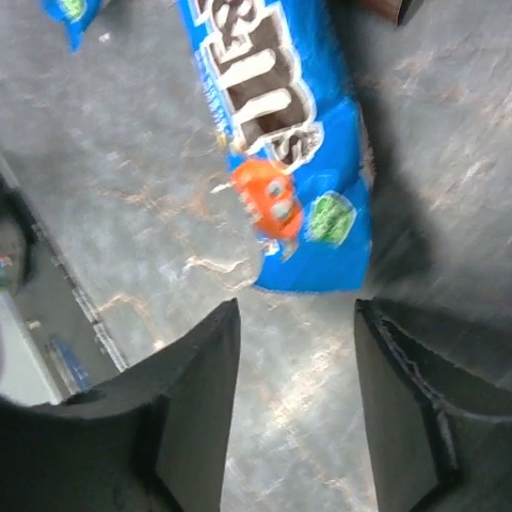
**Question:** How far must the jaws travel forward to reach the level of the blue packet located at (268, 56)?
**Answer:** 4.3 centimeters

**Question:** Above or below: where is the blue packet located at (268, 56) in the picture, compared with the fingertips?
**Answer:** Above

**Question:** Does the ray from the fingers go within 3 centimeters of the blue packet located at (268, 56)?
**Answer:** No

